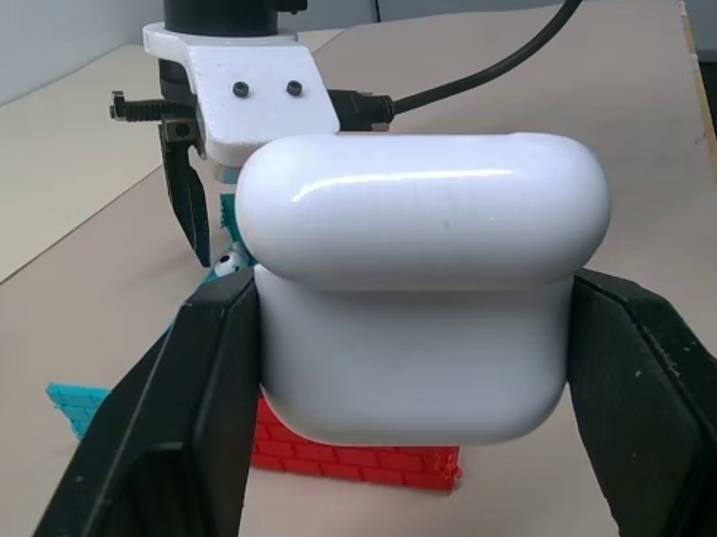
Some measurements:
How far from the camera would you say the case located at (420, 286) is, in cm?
~7.9 cm
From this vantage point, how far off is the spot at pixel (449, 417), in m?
~0.090 m
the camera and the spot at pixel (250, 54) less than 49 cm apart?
Yes
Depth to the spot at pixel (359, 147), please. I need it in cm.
~7.7 cm
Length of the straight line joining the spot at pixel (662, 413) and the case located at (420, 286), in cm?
~3.3 cm
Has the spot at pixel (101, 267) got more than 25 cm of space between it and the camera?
Yes
